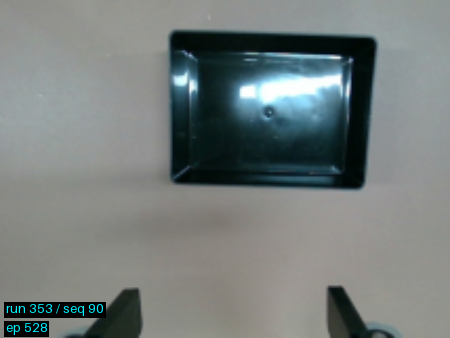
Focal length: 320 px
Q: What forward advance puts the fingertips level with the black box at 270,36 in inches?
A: about 13.8 inches
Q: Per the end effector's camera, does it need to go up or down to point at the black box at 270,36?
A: up
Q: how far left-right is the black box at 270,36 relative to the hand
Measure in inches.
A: 1.4 inches to the right
